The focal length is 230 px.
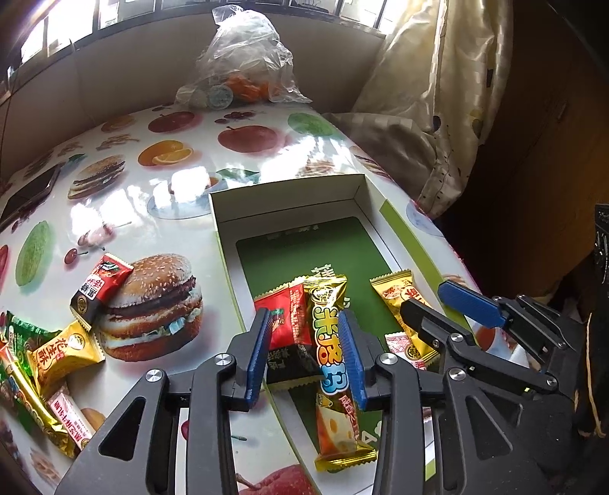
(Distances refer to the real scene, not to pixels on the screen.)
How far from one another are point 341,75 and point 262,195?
551 millimetres

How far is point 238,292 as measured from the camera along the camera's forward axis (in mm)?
163

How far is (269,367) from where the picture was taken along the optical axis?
127mm

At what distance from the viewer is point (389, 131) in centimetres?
48.4

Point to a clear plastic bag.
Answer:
(244, 65)

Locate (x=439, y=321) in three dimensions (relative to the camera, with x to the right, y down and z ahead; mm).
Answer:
(78, 37, 113)

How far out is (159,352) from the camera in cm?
12.9

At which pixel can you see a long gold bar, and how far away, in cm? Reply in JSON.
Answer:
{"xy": [331, 343], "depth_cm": 13.1}

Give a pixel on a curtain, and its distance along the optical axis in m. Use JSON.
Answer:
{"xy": [438, 95], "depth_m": 0.381}

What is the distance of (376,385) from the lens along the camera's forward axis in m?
0.069

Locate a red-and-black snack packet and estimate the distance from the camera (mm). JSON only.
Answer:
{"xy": [286, 328], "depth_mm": 132}

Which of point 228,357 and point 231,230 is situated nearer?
point 228,357

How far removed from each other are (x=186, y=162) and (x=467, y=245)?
860 millimetres

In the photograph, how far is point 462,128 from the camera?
16.25 inches

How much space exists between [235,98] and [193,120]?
9.0 centimetres

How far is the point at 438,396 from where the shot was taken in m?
0.062

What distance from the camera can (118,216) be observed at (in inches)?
7.12

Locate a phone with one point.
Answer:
(27, 194)

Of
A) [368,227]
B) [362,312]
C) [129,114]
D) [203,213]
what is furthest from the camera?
[129,114]

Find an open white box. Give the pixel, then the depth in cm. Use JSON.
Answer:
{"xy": [289, 198], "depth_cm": 20.0}

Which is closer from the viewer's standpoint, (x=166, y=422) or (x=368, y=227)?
(x=166, y=422)

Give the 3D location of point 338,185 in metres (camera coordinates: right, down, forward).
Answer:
(0.035, -0.067, 0.217)

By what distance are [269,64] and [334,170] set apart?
0.217 metres
